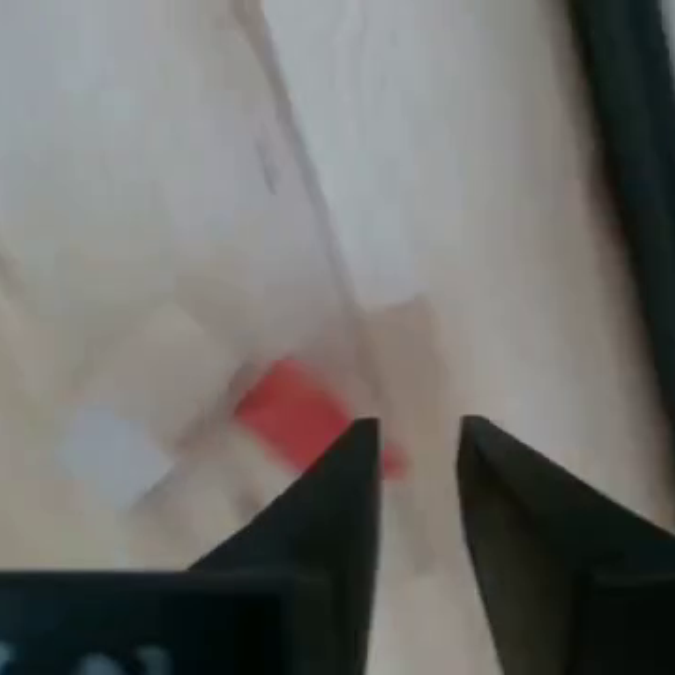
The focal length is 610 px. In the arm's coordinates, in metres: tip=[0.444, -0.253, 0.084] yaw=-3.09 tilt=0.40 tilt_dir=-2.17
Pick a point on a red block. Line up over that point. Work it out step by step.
Red block: pixel (291, 413)
Going straight down, the gripper lands at: (330, 388)
Offset right in the image ≈ -0.012 m
Offset up in the image ≈ -0.007 m
Image right, in the arm's axes = (cos(yaw), sin(yaw)) = (cos(-3.09), sin(-3.09)) = (-0.999, -0.052)
Image up, in the arm's axes = (-sin(yaw), cos(yaw)) = (0.052, -0.999)
Move = offset right · image right + offset up · image up = -0.012 · (-0.999, -0.052) + (-0.007) · (0.052, -0.999) = (0.012, 0.008) m
Goal = tip + move = (0.444, -0.253) + (0.012, 0.008) = (0.456, -0.245) m
Distance to move = √(0.012² + 0.008²) = 0.014 m
Lined up before moving (within 0.02 m)? 0.014 < 0.02, so yes
